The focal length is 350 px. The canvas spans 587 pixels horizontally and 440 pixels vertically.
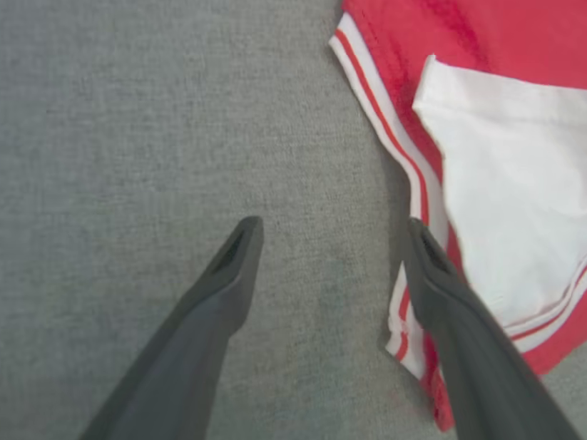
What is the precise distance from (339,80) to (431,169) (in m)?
0.058

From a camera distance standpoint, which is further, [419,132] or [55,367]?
[419,132]

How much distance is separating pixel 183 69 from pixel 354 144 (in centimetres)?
7.6

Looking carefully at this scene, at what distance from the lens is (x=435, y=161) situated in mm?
148

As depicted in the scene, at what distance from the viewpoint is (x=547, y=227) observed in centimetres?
14.4

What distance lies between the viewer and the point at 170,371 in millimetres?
63

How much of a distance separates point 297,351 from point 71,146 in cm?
10.9

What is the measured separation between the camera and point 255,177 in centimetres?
13.7

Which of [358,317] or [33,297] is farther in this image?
[358,317]

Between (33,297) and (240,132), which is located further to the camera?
(240,132)

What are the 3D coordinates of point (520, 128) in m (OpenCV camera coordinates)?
(0.109, -0.044, 0.156)

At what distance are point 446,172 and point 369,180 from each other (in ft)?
0.105

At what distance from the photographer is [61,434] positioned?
111 millimetres

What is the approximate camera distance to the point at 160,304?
0.402 feet

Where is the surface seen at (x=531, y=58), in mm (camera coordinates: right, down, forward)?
(137, -93, 183)

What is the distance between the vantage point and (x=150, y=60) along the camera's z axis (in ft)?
0.444

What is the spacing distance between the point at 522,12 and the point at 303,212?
18.7 centimetres

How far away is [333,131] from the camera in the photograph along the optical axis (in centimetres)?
14.8

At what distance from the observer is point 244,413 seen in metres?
0.125

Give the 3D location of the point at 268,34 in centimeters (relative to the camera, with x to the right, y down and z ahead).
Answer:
(-1.1, -8.1, 14.9)

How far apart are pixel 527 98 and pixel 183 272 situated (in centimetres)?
17.2
